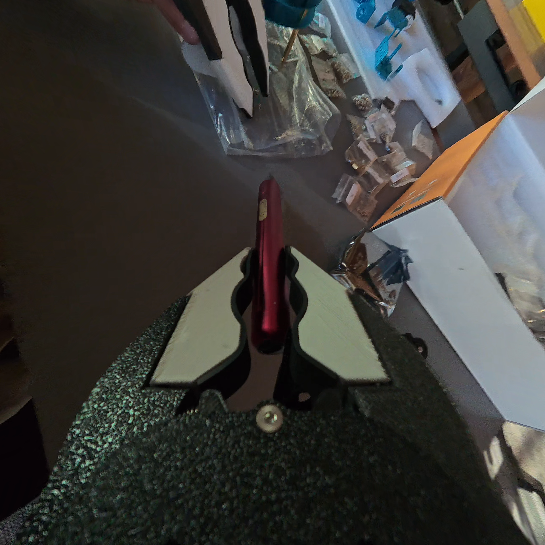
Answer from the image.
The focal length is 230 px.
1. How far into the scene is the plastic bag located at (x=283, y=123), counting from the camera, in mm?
269
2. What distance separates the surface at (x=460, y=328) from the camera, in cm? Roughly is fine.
28
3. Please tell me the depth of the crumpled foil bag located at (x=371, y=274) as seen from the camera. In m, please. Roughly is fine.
0.24
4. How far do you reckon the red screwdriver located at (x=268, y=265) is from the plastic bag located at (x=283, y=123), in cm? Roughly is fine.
22
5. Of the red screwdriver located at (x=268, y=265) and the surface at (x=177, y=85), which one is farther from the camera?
surface at (x=177, y=85)
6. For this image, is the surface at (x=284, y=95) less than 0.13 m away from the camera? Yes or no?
No
